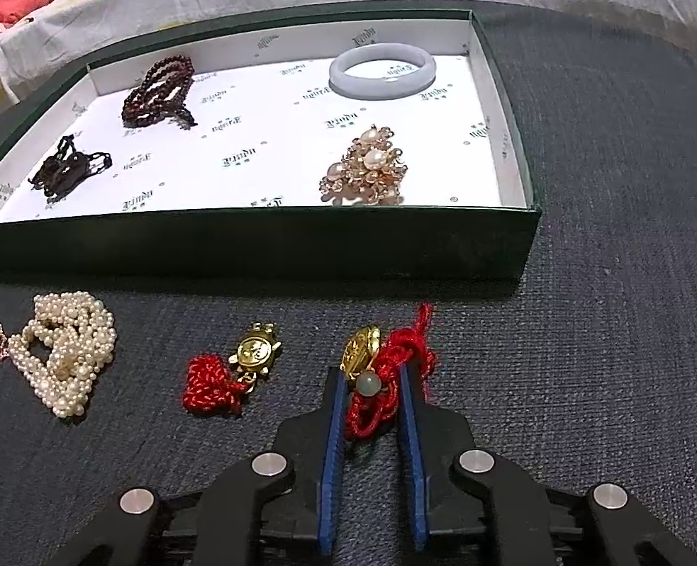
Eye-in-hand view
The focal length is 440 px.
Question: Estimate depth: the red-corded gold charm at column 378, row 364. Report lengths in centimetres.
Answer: roughly 12.6 cm

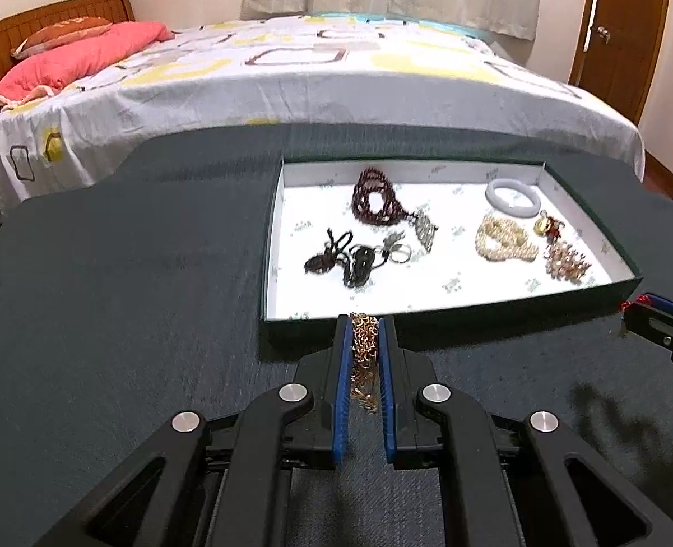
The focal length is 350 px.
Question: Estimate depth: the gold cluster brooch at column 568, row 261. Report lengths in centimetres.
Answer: roughly 26.7 cm

